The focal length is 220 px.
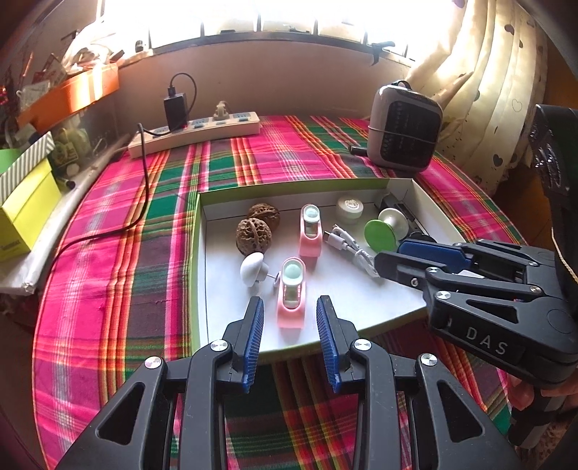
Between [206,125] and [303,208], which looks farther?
[206,125]

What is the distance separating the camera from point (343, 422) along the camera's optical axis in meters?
0.106

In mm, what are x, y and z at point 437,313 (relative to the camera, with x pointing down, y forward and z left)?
(28, 74, -61)

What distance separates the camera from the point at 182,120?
323mm

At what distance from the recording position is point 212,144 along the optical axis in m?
0.334

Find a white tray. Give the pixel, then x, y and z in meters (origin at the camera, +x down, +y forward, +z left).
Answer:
[361, 307], at (0.047, 0.161, -0.056)

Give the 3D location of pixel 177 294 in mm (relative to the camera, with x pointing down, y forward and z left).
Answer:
(39, 159, 89)

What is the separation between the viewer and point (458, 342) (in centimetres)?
6.2

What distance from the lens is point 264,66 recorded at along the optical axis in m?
0.404

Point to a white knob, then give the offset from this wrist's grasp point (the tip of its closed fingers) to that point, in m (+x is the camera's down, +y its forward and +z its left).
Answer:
[253,269], offset (-0.018, 0.021, 0.024)

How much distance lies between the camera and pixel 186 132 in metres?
0.324

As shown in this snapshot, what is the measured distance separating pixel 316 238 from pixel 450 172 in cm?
38.9

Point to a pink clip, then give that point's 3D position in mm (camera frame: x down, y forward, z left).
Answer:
(291, 294), at (31, 140, -2)

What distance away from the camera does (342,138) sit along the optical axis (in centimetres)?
38.4

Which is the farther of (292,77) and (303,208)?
(292,77)

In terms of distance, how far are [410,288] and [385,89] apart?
0.261 metres

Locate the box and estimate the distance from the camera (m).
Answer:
[425, 208], 0.216 m

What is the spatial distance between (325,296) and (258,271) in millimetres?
56

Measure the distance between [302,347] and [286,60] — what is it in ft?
1.895

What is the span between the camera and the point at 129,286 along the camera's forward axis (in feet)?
0.517

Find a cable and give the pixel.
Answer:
(347, 244)

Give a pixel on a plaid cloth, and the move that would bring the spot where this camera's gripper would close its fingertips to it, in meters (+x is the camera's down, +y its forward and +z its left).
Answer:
(126, 289), offset (0.003, 0.025, 0.142)

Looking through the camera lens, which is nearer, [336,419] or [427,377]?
[427,377]
